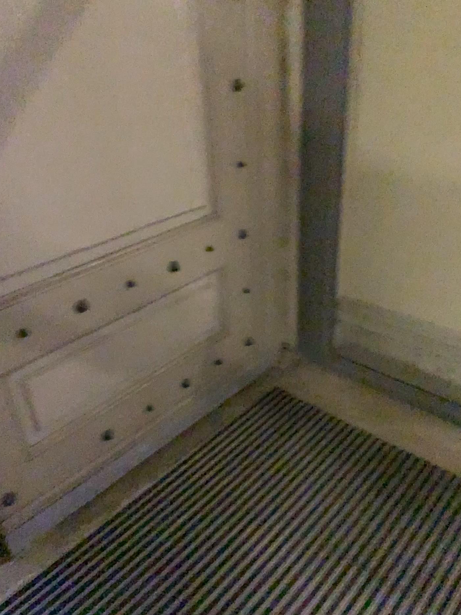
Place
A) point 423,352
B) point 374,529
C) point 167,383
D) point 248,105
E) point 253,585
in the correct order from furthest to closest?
point 423,352
point 167,383
point 248,105
point 374,529
point 253,585

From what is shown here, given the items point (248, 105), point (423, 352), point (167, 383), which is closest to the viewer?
point (248, 105)

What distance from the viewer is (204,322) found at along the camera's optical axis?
2026 mm

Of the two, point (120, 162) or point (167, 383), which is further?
point (167, 383)

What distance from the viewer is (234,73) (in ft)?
5.66

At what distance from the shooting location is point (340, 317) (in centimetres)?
253

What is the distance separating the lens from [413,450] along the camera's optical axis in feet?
6.31

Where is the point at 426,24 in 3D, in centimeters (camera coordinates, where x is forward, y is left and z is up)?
(179, -68, 98)

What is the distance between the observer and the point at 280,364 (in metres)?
2.41

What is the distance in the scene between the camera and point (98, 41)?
1.36m

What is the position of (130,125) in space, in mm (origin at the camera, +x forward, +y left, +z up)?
(1517, 291, 531)

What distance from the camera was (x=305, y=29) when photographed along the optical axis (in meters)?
1.79

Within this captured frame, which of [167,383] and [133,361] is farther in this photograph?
[167,383]

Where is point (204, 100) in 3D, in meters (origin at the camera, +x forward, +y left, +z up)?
(1.69, 0.08, 0.67)

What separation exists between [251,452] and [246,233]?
2.73ft

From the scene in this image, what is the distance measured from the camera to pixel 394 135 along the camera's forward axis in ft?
6.68

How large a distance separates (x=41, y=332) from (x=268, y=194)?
0.99 metres

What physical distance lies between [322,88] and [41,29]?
1061mm

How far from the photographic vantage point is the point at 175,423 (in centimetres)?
203

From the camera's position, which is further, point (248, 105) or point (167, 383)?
point (167, 383)

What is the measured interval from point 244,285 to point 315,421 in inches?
24.2

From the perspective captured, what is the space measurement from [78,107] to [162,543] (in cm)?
131

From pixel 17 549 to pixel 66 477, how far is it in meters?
0.24
